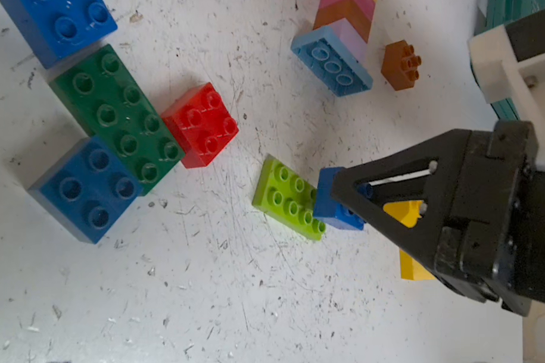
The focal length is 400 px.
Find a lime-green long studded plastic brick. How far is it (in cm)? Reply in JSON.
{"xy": [284, 194], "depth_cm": 26.1}
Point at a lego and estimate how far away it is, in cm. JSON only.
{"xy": [53, 5], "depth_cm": 16.3}
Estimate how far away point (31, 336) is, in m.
0.165
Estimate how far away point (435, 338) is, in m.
0.420
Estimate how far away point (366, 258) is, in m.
0.340
